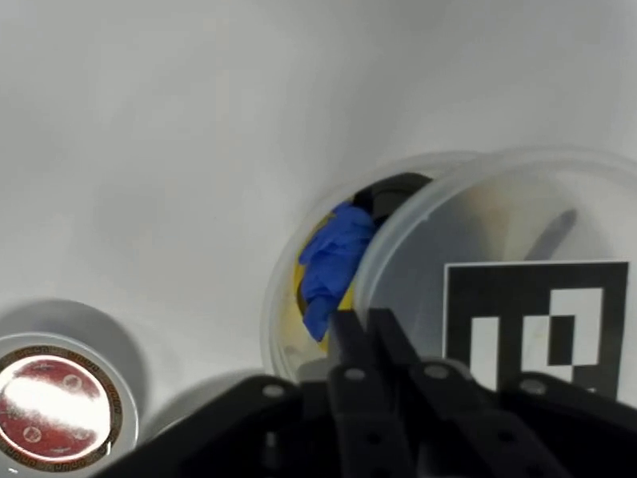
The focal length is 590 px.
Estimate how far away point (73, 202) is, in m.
0.26
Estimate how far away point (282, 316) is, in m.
0.27
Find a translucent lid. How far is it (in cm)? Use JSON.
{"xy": [547, 267], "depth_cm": 17.6}
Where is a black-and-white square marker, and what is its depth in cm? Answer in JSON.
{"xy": [533, 311], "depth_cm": 17.5}
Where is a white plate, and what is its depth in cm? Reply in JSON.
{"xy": [42, 409], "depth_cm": 27.8}
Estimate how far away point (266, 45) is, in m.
0.24
